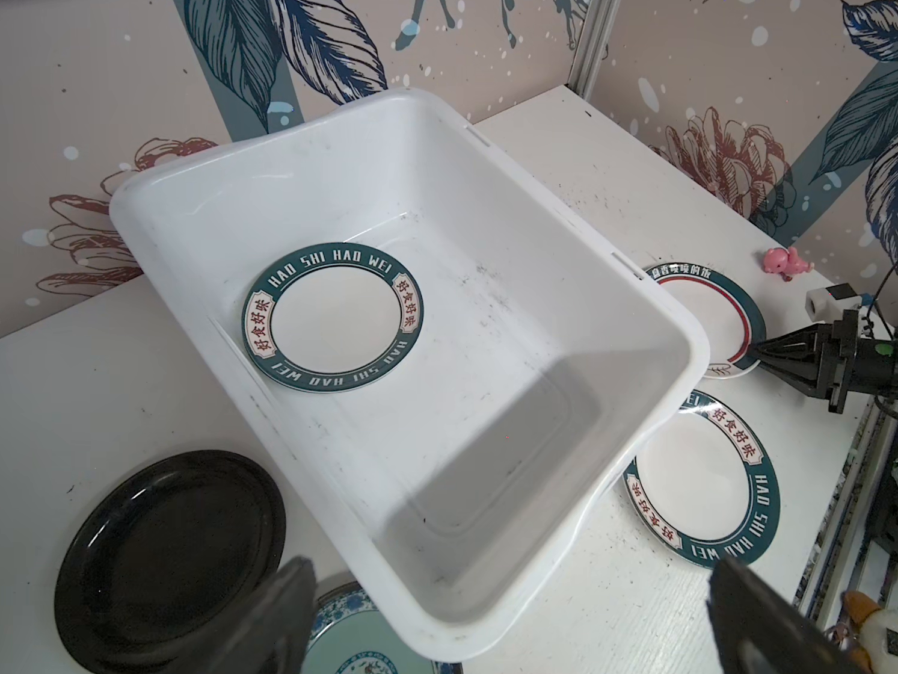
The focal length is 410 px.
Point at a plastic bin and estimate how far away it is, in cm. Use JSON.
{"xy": [324, 177], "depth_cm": 43.7}
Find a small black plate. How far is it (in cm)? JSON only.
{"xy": [168, 565], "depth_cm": 32.0}
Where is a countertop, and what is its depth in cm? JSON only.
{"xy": [29, 395], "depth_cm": 36.7}
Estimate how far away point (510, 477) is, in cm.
40.7
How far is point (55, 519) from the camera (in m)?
0.327
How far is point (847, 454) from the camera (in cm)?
50.0
